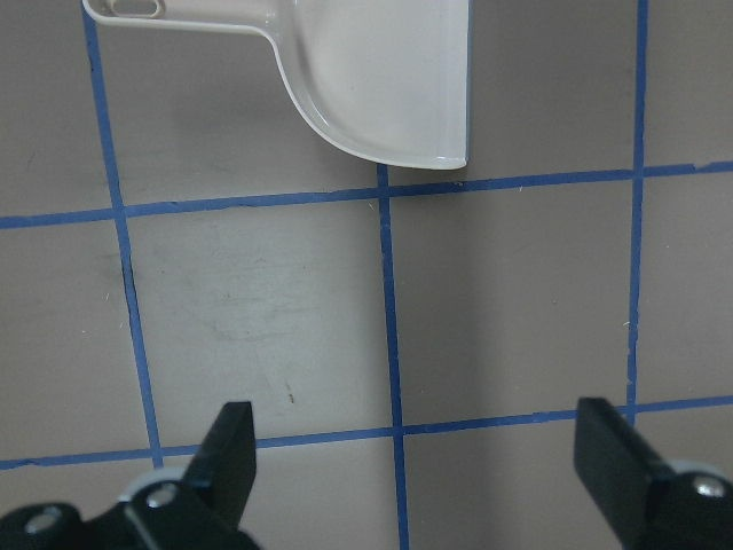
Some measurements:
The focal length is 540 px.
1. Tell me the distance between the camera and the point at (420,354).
The distance between the camera and the point at (420,354) comes out to 20 in.
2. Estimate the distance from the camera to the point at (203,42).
Relative to the camera, the point at (203,42) sits at a depth of 18 in.
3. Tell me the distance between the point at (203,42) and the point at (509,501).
The point at (203,42) and the point at (509,501) are 21 in apart.
